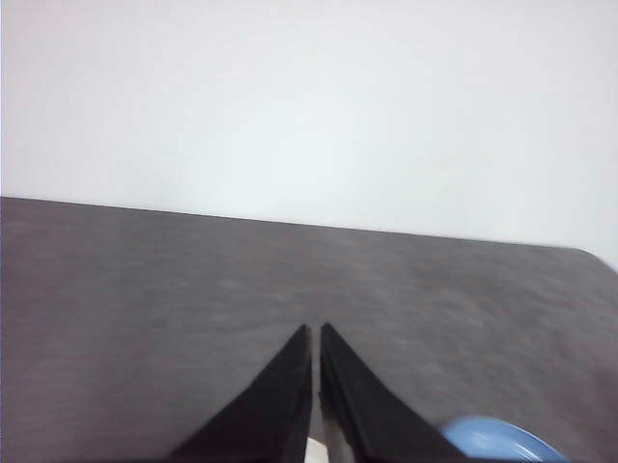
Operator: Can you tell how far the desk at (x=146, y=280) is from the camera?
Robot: 61.5cm
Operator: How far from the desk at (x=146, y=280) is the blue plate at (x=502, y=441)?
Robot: 49.9cm
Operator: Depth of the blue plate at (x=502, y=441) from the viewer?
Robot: 51.7cm
